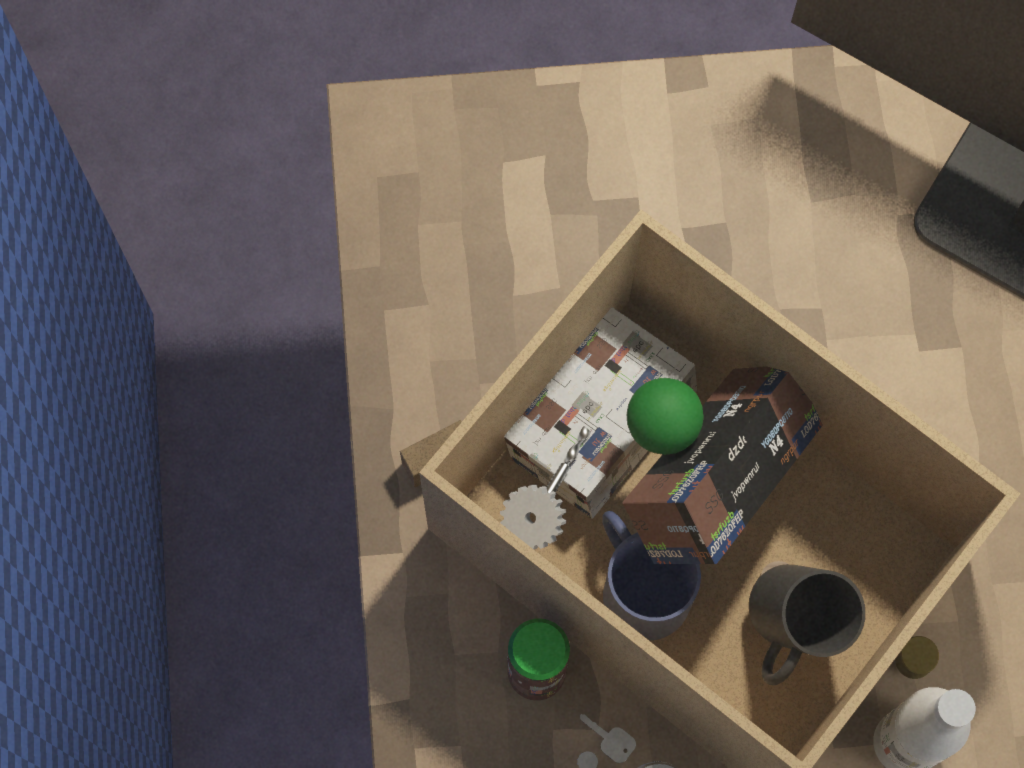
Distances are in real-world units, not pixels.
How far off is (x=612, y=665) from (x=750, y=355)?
0.999ft

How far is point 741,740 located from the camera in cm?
183.6

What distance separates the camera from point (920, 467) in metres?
1.932

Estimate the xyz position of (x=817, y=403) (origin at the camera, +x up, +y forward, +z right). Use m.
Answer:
(-0.017, 1.981, 0.273)

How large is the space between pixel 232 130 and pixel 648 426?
1.192m

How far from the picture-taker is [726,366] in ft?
6.805

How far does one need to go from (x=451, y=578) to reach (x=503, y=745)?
0.160 m

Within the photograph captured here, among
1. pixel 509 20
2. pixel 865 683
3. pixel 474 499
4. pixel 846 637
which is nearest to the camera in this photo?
pixel 865 683

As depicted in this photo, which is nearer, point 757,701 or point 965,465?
point 965,465

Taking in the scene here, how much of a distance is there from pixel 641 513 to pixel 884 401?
0.741 ft

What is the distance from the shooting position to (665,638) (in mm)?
2027

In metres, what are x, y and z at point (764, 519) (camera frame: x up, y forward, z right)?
(-0.126, 2.058, 0.234)

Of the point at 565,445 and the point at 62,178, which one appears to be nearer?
the point at 565,445

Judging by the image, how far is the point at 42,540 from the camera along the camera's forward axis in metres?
1.973

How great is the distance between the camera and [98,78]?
293.9cm

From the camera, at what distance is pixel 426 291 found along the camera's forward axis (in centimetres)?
212.1

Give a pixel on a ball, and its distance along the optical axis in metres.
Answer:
[664,416], 1.890 metres

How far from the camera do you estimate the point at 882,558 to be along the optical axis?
6.719 ft
